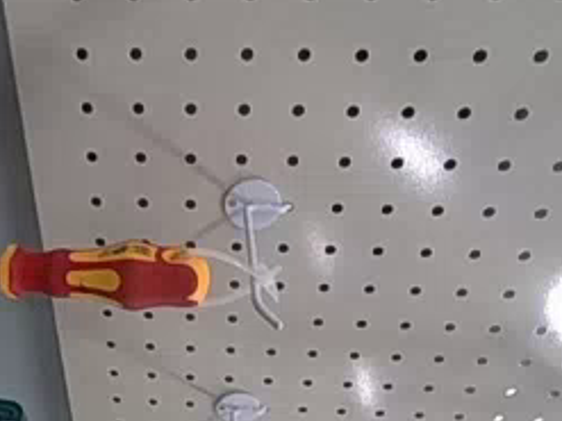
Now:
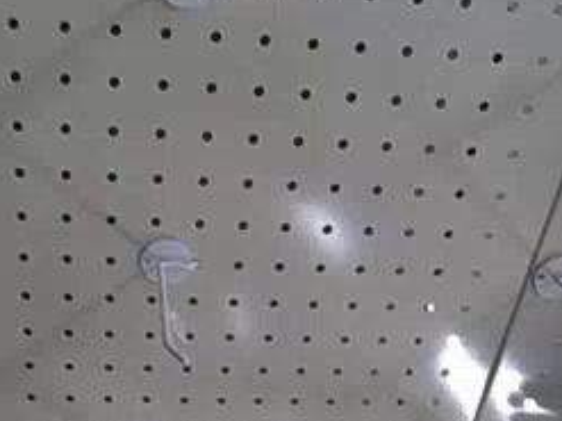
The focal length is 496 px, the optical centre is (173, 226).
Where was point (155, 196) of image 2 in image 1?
[241, 130]
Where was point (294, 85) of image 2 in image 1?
out of view
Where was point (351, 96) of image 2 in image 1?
out of view
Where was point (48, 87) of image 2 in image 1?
[114, 4]
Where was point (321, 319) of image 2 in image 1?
[434, 269]
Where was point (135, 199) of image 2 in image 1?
[218, 134]
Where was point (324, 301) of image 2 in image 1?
[439, 249]
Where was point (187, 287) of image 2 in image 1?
[277, 233]
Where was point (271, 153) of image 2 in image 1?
[383, 74]
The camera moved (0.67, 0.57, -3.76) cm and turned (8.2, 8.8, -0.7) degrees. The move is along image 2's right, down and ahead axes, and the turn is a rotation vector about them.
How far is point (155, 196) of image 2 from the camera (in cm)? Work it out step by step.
Same point in image 1: (241, 130)
Lens distortion: small
Corrected for the turn = (241, 130) rotated by (-8.2, -8.8, 0.7) degrees = (164, 203)
Shift in x = 164 − 155 = 9 px, too small to triangulate
Estimated depth ≈ 31.8 cm
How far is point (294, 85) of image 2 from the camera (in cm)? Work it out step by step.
Same point in image 1: out of view, so can't triangulate
Estimated depth ≈ 29.5 cm
